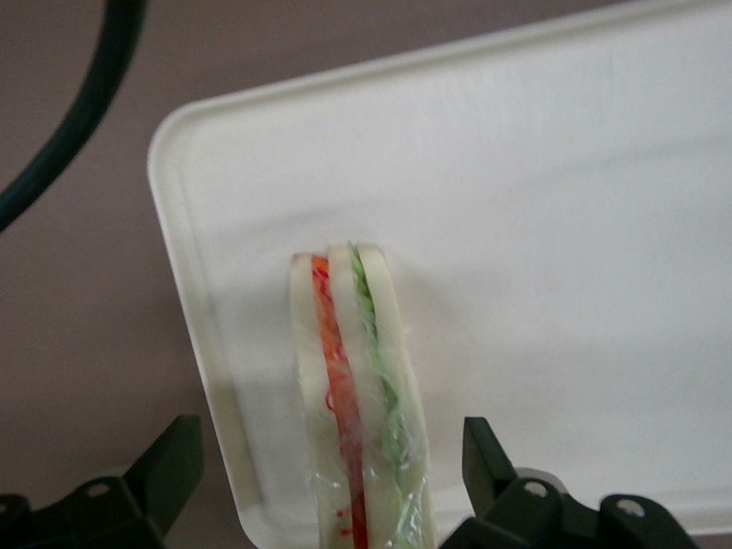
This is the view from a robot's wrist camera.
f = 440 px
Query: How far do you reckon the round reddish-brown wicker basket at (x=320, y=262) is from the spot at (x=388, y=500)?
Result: not in view
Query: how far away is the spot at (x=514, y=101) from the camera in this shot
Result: 21.3 cm
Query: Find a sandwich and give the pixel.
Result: (x=356, y=390)
